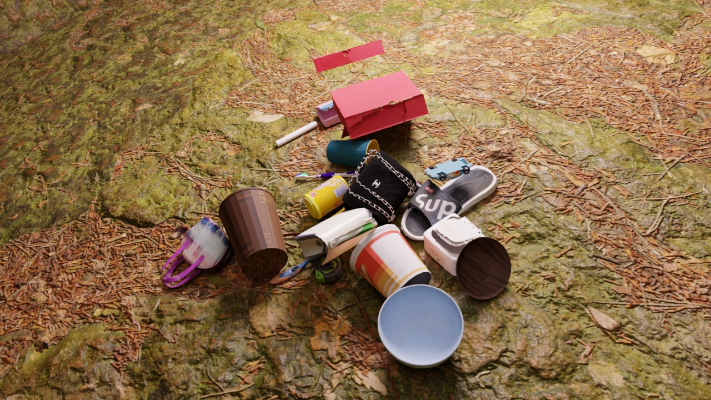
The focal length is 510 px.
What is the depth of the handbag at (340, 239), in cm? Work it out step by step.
Opposite edges: (302, 253), (372, 214)
True span ≈ 16.5 cm
Span in pixels = √((372 − 302)² + (253 − 214)²) = 80 px
Depth = focal length × true span ÷ span in pixels = 510 × 16.5 ÷ 80 = 105.2 cm
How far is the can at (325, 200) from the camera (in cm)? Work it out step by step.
Opposite edges: (308, 210), (348, 183)
True span ≈ 11.4 cm
Span in pixels = √((348 − 308)² + (210 − 183)²) = 48 px
Depth = focal length × true span ÷ span in pixels = 510 × 11.4 ÷ 48 = 121.1 cm
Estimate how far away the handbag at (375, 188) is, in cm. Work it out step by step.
Opposite edges: (388, 154), (347, 210)
True span ≈ 15.5 cm
Span in pixels = √((388 − 347)² + (210 − 154)²) = 69 px
Depth = focal length × true span ÷ span in pixels = 510 × 15.5 ÷ 69 = 114.6 cm
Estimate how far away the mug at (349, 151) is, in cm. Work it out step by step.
Opposite edges: (326, 151), (379, 151)
True span ≈ 13.6 cm
Span in pixels = 379 − 326 = 53 px
Depth = focal length × true span ÷ span in pixels = 510 × 13.6 ÷ 53 = 130.9 cm
